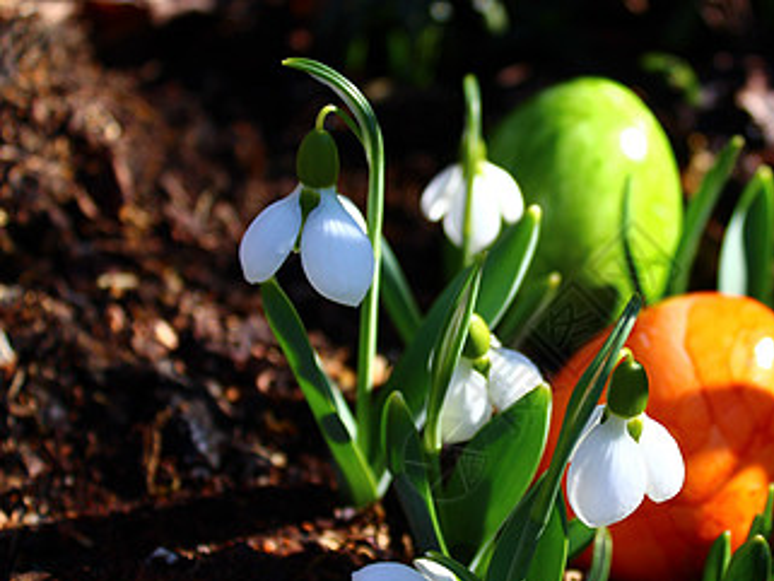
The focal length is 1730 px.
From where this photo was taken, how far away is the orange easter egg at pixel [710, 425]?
0.336 m.
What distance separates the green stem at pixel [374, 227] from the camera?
0.313 m.
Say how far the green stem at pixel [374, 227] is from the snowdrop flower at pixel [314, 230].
0.027 m.
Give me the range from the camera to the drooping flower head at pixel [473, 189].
0.334 m.
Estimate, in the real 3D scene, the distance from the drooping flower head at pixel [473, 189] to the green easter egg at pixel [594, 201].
0.056 m.
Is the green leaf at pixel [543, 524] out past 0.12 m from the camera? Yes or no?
Yes.
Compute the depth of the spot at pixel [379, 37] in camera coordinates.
0.518 m.
